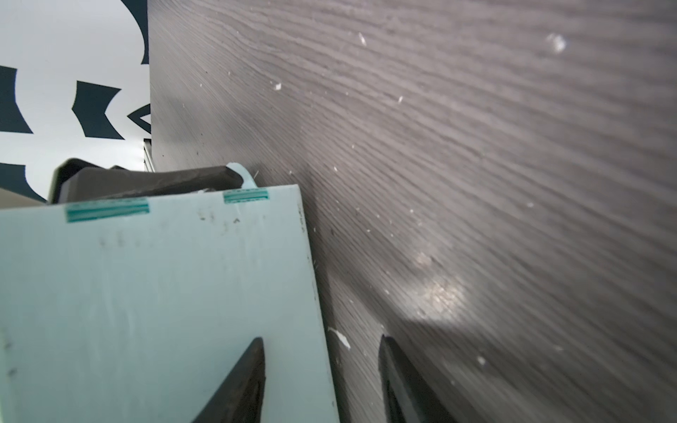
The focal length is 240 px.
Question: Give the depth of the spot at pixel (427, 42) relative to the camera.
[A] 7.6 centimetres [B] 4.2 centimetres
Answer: [A] 7.6 centimetres

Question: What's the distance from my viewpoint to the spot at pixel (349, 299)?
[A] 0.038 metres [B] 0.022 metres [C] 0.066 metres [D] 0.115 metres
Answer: [D] 0.115 metres

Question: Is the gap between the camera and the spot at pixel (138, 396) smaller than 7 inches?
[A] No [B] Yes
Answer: [B] Yes

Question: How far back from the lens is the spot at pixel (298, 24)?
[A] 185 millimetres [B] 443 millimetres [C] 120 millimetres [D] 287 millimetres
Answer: [C] 120 millimetres

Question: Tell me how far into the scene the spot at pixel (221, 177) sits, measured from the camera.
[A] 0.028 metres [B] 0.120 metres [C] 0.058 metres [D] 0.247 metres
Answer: [B] 0.120 metres

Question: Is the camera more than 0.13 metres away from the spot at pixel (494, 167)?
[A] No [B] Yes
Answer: [A] No

